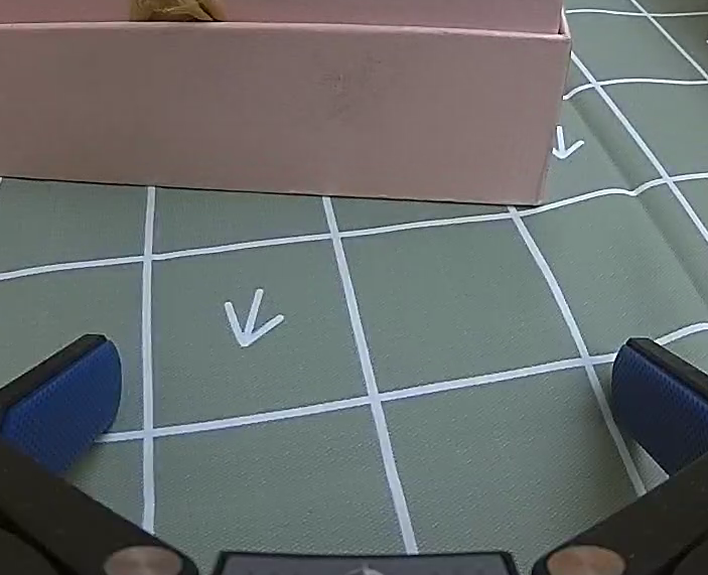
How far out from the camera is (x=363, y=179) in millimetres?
190

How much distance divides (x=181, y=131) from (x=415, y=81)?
2.39 inches

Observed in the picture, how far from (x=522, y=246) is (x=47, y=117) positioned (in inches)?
5.01

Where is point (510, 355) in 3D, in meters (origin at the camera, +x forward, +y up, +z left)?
(0.159, -0.015, -0.033)

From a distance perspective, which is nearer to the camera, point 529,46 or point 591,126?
point 529,46

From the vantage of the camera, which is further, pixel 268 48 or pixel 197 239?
pixel 197 239

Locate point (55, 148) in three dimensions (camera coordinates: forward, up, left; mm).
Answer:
(191, 36, 82)

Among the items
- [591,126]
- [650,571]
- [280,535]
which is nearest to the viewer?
[650,571]

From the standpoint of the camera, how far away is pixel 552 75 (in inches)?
6.37

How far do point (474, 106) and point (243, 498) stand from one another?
10.1 centimetres

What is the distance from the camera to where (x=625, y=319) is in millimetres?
165

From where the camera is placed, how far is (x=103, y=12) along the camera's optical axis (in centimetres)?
16.1

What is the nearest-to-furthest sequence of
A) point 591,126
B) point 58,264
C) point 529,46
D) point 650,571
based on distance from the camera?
point 650,571 → point 529,46 → point 58,264 → point 591,126

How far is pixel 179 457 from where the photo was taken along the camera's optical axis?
14.3 cm

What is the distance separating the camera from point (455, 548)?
0.130 metres

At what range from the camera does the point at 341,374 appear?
0.516 feet

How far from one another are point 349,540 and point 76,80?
12.6cm

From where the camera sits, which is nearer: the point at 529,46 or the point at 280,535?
the point at 280,535

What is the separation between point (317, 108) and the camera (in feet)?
0.572

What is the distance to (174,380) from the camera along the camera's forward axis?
6.14 inches

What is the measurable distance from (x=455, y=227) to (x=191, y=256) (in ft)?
0.216

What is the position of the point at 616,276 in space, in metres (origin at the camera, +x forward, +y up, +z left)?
(0.174, 0.001, -0.063)

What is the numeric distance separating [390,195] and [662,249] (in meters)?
0.072
